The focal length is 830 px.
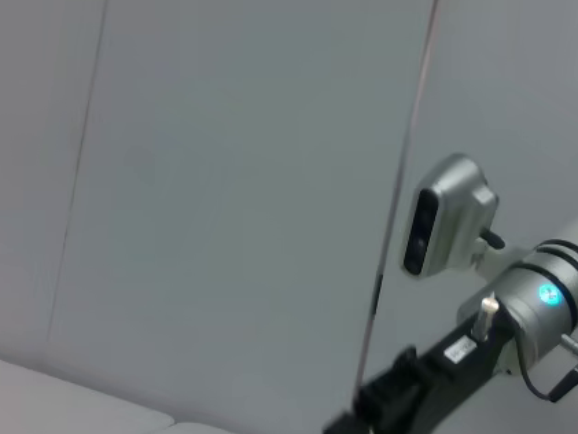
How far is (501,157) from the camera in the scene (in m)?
0.78

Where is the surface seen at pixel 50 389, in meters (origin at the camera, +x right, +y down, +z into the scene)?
(-0.252, 0.183, 0.870)

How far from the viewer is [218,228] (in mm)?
862

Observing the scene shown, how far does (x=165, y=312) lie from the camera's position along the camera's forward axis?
88.0cm

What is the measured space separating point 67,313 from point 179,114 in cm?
25.5

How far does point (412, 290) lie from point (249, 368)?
0.19 m

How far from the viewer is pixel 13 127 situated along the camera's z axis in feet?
3.08

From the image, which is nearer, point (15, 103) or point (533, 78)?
point (533, 78)

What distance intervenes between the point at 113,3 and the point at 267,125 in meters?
0.22

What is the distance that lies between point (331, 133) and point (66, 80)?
12.20 inches

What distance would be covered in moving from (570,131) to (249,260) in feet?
1.06

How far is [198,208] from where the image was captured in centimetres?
87.0

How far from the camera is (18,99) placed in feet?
3.08

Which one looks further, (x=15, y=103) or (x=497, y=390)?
(x=15, y=103)

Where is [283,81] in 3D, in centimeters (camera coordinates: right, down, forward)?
(-0.6, -13.6, 84.3)

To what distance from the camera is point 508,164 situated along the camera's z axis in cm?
77.9

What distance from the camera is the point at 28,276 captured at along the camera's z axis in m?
0.93

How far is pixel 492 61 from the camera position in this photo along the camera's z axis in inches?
30.90

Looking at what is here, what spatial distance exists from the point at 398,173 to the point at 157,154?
258mm

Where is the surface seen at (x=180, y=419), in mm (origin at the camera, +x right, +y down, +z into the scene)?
(-114, 214, 872)
